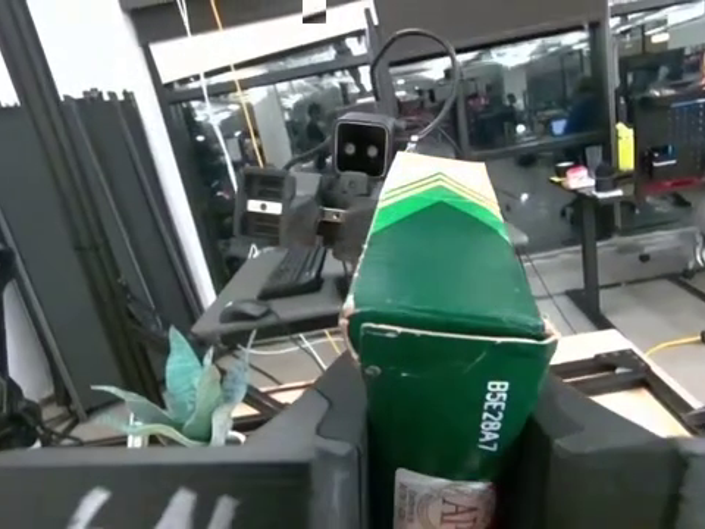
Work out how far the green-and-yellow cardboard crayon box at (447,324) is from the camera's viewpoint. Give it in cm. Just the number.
6.3
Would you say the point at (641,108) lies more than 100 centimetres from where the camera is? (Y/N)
Y
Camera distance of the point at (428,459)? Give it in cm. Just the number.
7.1
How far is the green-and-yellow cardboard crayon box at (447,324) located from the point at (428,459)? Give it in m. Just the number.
0.023
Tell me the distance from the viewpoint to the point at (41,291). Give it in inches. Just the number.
107.3
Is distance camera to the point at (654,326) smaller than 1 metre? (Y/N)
N
